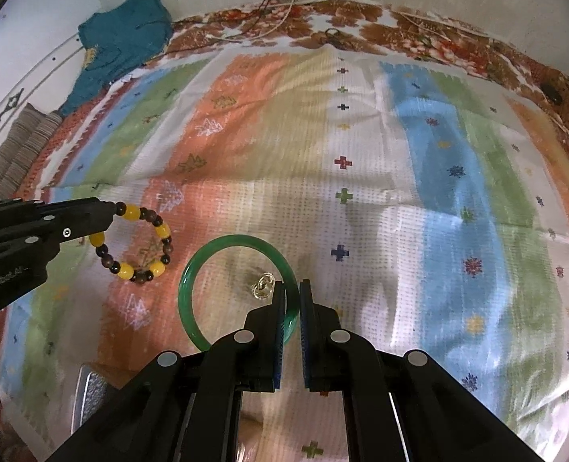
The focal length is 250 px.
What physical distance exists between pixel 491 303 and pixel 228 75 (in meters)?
0.54

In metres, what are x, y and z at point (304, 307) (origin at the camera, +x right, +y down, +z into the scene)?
(0.008, 0.031, 0.098)

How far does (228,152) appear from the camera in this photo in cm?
29.4

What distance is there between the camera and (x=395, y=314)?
7.22 inches

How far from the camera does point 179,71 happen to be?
0.45 meters

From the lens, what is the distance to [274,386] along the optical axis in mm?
68

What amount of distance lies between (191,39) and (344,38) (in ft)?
1.50

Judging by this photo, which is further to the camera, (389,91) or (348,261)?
(389,91)

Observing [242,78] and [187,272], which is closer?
[187,272]

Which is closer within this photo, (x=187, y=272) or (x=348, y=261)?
(x=187, y=272)

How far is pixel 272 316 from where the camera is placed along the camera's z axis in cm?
9.3

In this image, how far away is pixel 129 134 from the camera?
350 mm

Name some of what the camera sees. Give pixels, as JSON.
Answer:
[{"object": "green bangle", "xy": [236, 240]}, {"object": "small gold ring", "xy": [264, 285]}]

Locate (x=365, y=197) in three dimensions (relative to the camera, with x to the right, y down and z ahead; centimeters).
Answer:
(7.9, -3.2, 23.1)

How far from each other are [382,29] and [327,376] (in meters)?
0.76

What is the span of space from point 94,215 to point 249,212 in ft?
0.51

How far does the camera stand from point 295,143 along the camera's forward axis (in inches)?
11.36

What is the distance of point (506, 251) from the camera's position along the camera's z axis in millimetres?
192
